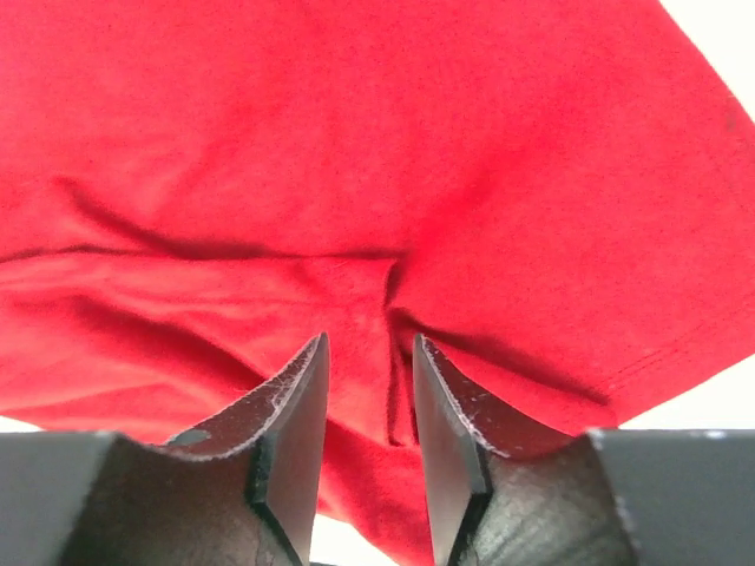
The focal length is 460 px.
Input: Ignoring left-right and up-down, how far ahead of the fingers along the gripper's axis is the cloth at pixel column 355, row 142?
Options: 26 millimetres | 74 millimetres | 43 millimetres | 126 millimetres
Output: 74 millimetres
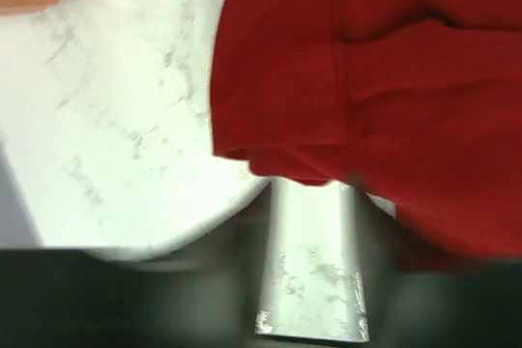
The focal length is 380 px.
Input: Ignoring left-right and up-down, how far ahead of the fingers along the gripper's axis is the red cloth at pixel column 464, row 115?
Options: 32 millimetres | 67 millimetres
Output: 67 millimetres
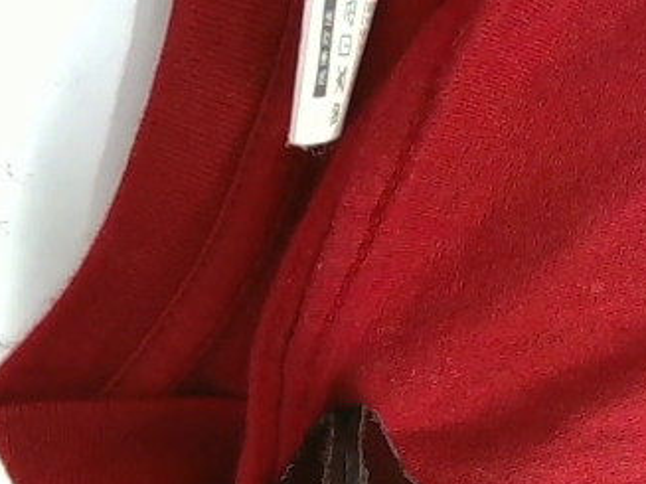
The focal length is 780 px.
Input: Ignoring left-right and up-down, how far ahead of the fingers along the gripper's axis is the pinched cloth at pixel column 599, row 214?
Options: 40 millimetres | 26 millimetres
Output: 26 millimetres
